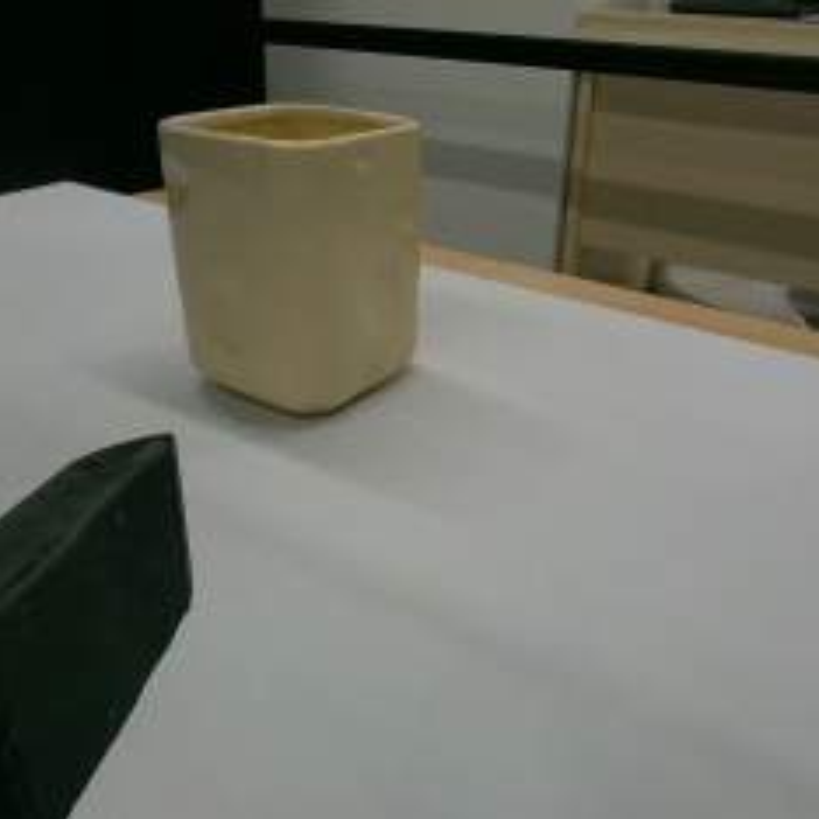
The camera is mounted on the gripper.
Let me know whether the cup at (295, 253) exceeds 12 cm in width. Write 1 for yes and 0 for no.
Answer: 0
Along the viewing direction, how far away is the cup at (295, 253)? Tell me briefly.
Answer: Looking through the camera, the cup at (295, 253) is about 10.7 in away.
